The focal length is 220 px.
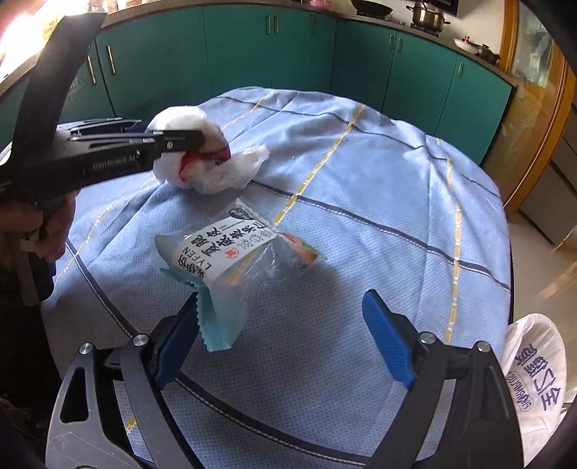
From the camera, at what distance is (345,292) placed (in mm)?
142

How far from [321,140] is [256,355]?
23.6cm

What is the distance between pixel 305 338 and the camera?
12.4 centimetres

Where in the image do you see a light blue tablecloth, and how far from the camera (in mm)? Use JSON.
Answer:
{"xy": [379, 224], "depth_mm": 177}

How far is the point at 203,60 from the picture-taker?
55.4 centimetres

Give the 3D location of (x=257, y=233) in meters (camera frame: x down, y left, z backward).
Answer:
(0.000, 0.015, -0.117)

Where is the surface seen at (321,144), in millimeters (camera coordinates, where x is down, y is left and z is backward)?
(-106, -42, -245)

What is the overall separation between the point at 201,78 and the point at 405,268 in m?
0.821

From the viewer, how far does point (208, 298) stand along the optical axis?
0.091 metres

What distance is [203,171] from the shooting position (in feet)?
0.562

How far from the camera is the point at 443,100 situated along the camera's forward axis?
0.994 meters

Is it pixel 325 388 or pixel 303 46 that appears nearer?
pixel 325 388

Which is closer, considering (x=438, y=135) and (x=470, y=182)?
(x=470, y=182)

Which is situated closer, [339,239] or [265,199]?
[339,239]

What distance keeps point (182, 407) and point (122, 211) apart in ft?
0.611

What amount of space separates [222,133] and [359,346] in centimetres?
19.0

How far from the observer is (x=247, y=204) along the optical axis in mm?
187

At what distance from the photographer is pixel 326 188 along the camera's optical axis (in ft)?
0.662

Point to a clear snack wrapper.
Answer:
[231,253]
